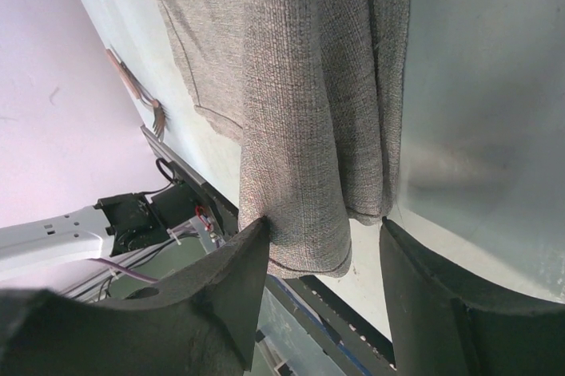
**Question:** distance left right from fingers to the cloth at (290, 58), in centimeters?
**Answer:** 0.9 centimeters to the left.

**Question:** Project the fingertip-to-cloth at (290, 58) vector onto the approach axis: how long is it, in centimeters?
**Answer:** About 1.3 centimeters.

